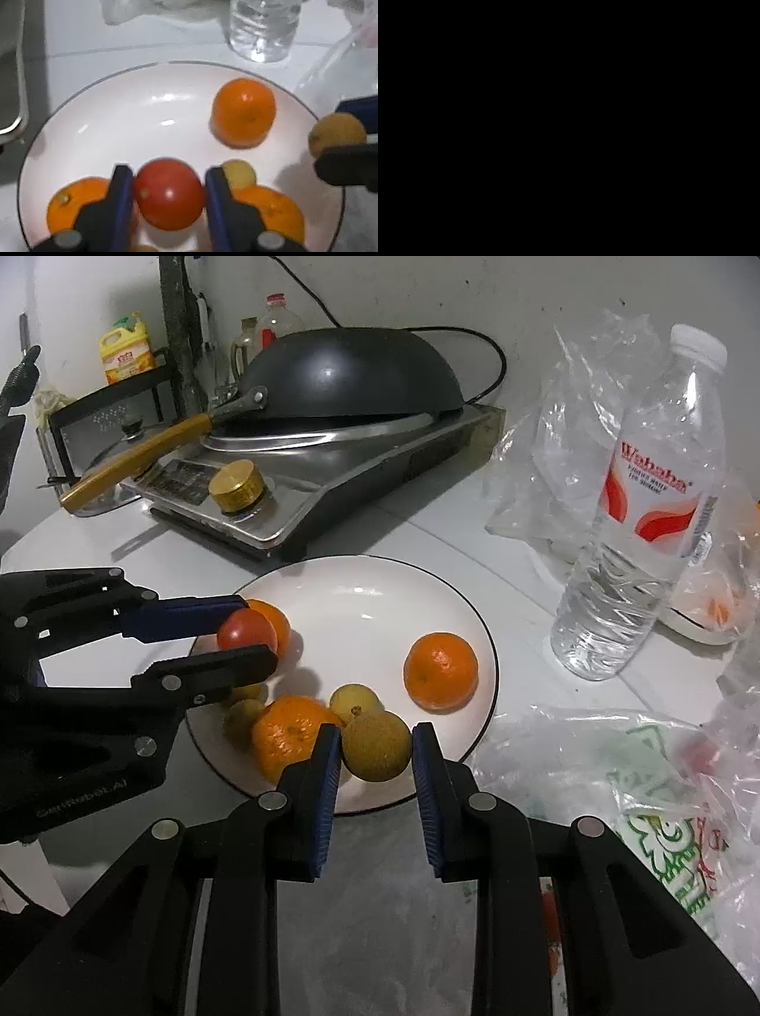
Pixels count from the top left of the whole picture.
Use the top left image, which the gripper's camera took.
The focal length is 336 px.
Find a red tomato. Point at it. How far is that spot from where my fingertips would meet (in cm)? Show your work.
Where the fingertips would meet: pixel (166, 180), depth ≈ 13.1 cm
Red tomato: pixel (169, 201), depth ≈ 10.9 cm
Forward = object depth - fingertip depth = 10.9 - 13.1 = -2.2 cm
Right of the fingertips ≈ 0.1 cm
Down from the fingertips ≈ 0.2 cm
Distance = sqrt(forward^2 + right^2 + down^2) = sqrt((-2.2)^2 + 0.1^2 + 0.2^2) = 2.2 cm
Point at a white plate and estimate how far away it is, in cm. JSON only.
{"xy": [147, 96], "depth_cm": 23.3}
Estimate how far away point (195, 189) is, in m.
0.11
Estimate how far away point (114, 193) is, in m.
0.10
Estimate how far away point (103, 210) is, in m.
0.09
